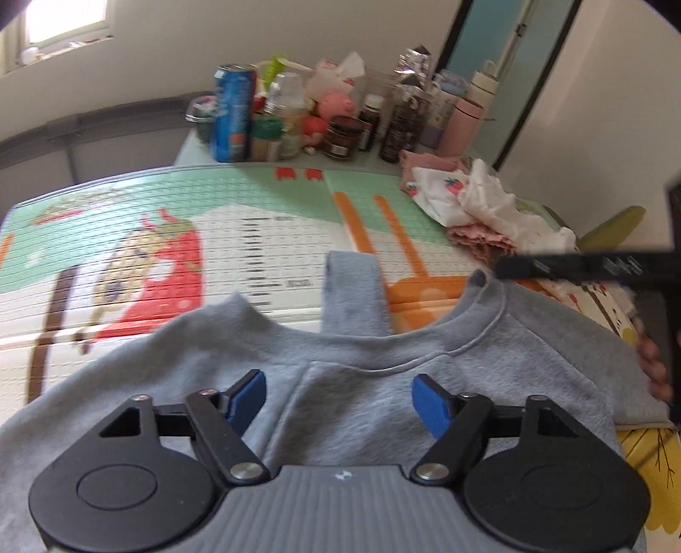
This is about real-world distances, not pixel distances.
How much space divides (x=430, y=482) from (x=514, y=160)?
86.77 inches

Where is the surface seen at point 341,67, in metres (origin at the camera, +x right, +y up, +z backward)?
(-0.001, 0.514, -0.569)

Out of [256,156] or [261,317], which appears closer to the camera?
[261,317]

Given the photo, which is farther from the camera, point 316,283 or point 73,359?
point 316,283

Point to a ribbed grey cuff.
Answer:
(353, 289)

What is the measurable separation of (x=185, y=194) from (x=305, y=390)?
1.113 ft

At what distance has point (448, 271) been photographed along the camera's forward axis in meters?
0.42

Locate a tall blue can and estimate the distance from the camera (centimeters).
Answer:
[232, 114], 40.8 centimeters

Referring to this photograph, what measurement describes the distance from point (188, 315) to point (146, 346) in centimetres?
4.7

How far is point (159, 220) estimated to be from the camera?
359mm

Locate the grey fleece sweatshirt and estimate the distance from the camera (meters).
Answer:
(362, 400), 0.247 meters

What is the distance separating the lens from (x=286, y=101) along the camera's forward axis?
45.9cm

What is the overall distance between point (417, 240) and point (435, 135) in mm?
408

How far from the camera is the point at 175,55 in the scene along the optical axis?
76.8cm

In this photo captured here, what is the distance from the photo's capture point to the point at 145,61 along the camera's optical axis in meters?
0.74

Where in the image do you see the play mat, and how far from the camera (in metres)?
[264,238], 0.378 metres

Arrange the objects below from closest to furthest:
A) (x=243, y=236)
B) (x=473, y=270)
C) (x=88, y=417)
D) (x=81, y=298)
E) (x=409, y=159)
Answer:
(x=88, y=417), (x=81, y=298), (x=243, y=236), (x=473, y=270), (x=409, y=159)

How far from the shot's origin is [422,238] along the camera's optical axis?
452mm

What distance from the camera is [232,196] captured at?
1.368 ft

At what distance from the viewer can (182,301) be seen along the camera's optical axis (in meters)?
0.30

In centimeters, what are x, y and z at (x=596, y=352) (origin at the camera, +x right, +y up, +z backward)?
(40.0, -8.4, -37.8)
